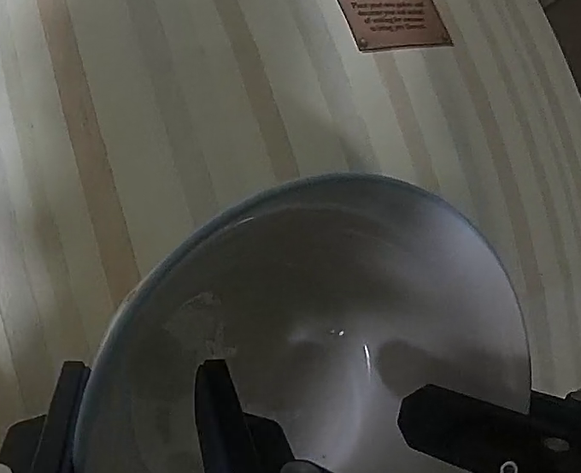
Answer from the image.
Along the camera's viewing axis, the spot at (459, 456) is 0.125 m out.
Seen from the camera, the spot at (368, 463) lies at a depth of 0.151 m.
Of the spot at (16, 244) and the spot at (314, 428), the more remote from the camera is the spot at (16, 244).
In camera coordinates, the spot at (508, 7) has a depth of 0.331 m.
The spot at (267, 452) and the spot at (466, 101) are 0.261 m apart.
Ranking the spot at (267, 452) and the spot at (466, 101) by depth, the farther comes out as the spot at (466, 101).
